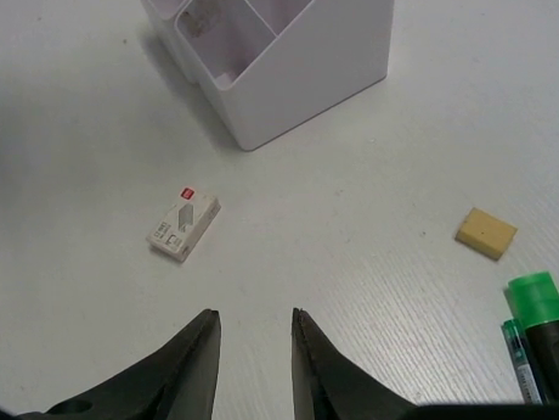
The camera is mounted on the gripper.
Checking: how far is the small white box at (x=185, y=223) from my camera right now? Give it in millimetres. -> 354 millimetres.
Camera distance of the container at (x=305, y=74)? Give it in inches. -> 13.7 inches.
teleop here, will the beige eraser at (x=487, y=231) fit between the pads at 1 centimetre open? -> No.
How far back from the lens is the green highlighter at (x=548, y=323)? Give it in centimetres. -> 28.2 centimetres.
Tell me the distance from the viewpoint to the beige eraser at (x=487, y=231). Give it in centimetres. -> 31.7 centimetres.
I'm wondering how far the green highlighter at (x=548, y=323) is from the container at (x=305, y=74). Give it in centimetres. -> 23.4 centimetres.
